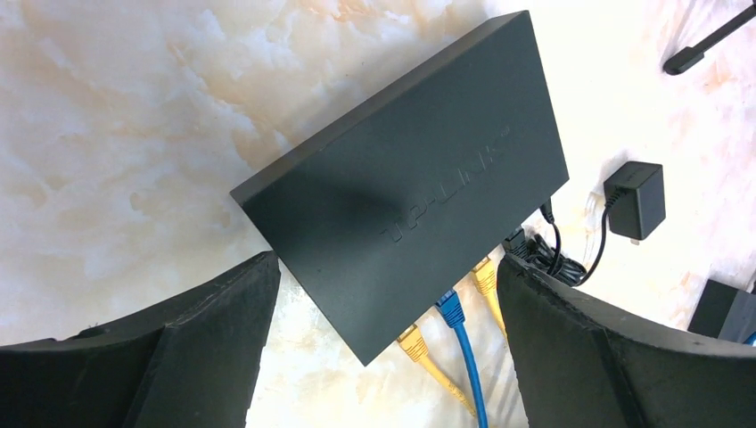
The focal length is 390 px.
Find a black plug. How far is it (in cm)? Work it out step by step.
Position in the image: (634, 185)
Opposite edges: (632, 161), (637, 239)
Span in pixels = sqrt((637 - 632)^2 + (239 - 161)^2) = 78 px
Actual span: about 6.0 cm
Distance from the camera = focal length * actual span / span in pixels = 390 * 6.0 / 78 = 30.0 cm
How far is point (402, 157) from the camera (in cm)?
16.5
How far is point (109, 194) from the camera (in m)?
0.136
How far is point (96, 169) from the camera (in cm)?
13.3
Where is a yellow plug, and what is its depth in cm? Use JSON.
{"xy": [415, 348], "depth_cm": 21.9}
